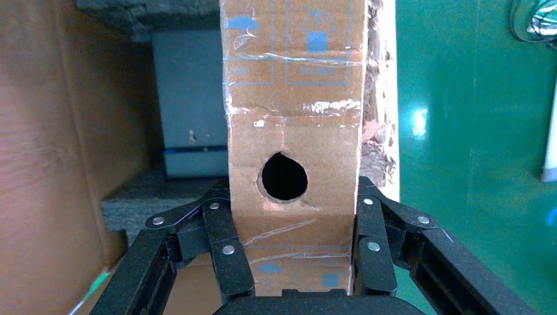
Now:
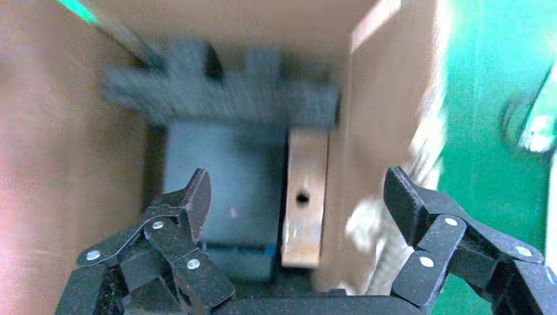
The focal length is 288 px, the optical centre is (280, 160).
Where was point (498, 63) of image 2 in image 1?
out of view
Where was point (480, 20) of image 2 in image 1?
out of view
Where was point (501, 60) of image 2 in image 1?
out of view
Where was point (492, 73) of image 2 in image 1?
out of view
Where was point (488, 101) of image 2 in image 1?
out of view
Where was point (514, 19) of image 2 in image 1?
out of view
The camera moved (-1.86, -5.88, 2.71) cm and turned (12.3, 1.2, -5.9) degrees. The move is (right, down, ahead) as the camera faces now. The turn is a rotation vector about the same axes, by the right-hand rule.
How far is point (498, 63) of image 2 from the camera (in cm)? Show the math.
In image 1: out of view, so can't triangulate
Estimated depth: about 37.7 cm
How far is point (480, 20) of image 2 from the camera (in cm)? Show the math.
In image 1: out of view, so can't triangulate
Estimated depth: about 37.2 cm
